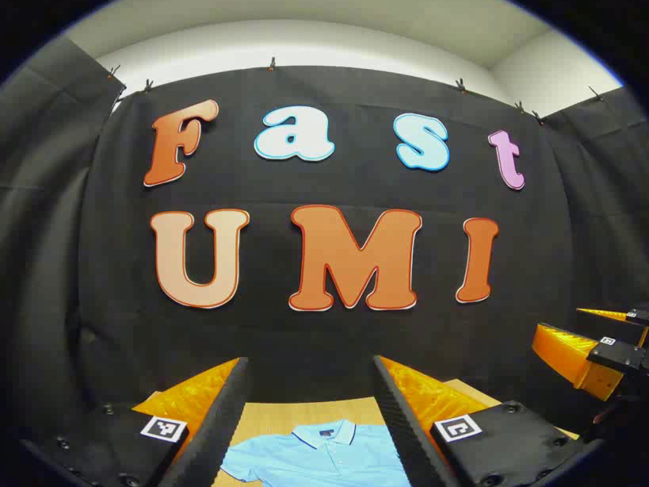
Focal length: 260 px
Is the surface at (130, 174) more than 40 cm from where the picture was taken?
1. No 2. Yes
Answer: 2
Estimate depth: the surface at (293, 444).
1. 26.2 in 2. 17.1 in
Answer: 2
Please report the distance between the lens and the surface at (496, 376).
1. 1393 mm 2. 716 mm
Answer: 2
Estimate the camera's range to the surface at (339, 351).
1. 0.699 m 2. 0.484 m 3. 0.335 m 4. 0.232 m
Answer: 1
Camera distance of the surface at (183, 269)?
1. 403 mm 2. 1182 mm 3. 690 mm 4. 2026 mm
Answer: 3
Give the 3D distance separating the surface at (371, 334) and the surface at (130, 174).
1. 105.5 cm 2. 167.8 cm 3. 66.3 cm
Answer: 1
